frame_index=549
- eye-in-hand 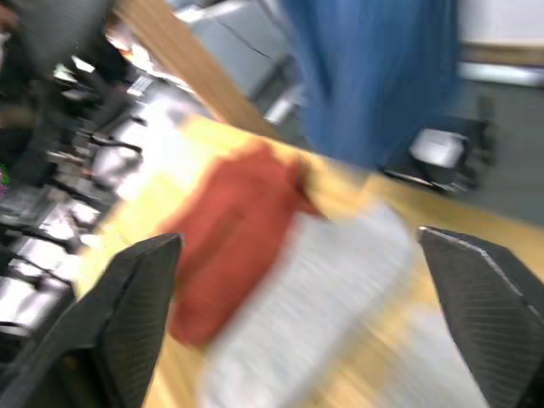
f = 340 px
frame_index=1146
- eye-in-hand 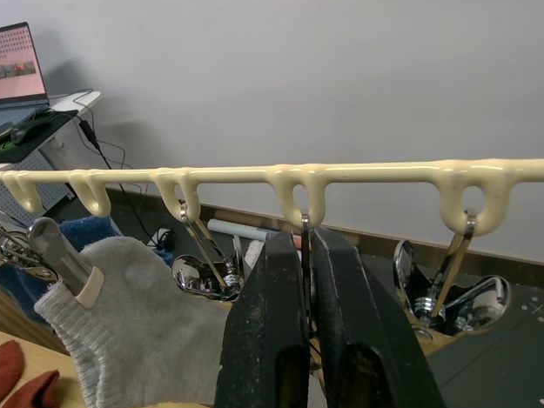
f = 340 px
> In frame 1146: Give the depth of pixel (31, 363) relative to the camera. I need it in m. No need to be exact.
0.35 metres
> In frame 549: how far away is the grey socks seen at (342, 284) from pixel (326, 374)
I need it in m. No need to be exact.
0.06 metres
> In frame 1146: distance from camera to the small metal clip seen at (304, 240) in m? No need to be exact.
0.10 metres
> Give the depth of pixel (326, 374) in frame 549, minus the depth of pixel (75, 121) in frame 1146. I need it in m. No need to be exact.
-0.70 metres
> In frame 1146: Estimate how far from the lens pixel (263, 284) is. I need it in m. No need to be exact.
0.07 metres
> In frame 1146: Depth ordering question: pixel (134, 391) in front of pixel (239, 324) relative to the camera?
no
